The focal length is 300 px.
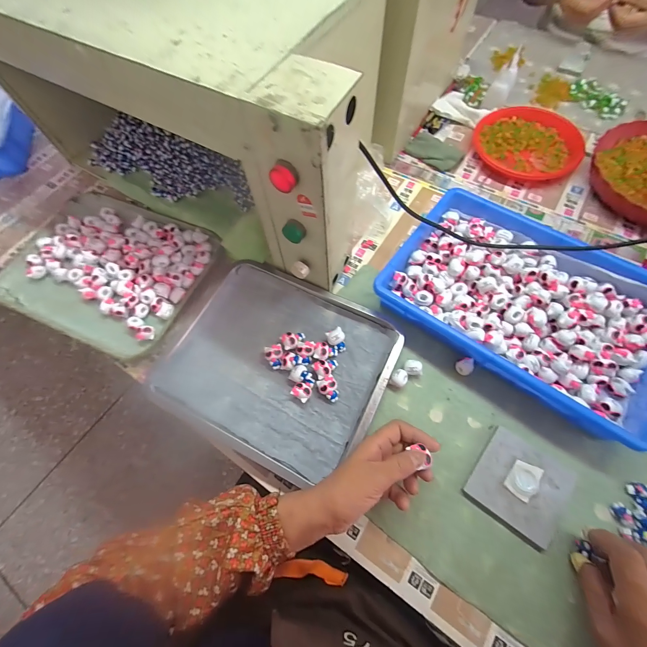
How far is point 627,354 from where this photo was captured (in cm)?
38.5

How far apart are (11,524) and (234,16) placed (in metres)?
1.55

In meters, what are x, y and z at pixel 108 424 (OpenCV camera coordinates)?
(-0.814, 0.383, 1.139)

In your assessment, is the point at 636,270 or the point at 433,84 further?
the point at 433,84

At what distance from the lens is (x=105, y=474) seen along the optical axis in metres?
1.07

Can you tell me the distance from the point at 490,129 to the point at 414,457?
648 millimetres

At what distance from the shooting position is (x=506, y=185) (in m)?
0.57

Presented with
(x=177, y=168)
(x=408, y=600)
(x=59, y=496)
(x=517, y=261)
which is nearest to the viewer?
(x=408, y=600)

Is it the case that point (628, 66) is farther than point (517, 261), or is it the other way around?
point (628, 66)

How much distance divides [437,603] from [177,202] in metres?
0.72

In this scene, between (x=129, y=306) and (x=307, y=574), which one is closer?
(x=307, y=574)

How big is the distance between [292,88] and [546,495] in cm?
50.8

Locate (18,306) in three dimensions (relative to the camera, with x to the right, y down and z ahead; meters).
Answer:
(-0.504, -0.028, 0.498)

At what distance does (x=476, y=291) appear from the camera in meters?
0.46

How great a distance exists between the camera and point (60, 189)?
630 mm

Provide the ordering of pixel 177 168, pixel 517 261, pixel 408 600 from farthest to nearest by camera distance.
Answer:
pixel 177 168, pixel 517 261, pixel 408 600

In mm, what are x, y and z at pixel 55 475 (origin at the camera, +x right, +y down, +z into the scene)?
(-956, 540, 1072)

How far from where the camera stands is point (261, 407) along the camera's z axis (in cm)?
42.0

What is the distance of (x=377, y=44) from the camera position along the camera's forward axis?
411 millimetres

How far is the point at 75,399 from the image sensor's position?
1.19 metres

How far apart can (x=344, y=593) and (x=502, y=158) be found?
0.75 metres

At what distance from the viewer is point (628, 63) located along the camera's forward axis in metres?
0.68

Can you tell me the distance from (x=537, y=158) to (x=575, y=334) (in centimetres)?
39.0
